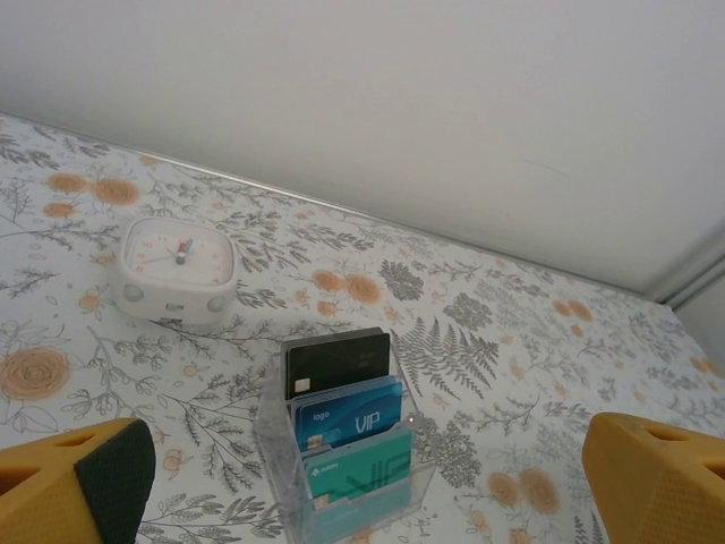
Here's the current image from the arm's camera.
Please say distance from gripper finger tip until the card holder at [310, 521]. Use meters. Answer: The gap between the jaw tips and the card holder at [310, 521] is about 0.214 metres.
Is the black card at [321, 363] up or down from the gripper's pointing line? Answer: For pointing at the black card at [321, 363], the required vertical shift in the end effector's frame is down.
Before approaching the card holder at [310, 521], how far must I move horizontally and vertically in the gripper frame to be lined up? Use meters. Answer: Aligning the claw with the card holder at [310, 521] in the gripper frame takes 0.032 metres to the left and 0.181 metres down.
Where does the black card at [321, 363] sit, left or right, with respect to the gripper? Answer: Relative to the gripper, the black card at [321, 363] is on the left.
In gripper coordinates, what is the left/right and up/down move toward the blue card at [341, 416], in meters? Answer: To center the blue card at [341, 416] on the tool axis, the gripper moves 0.015 metres to the left and 0.148 metres down.
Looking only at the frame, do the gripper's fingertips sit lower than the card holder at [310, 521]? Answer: No.
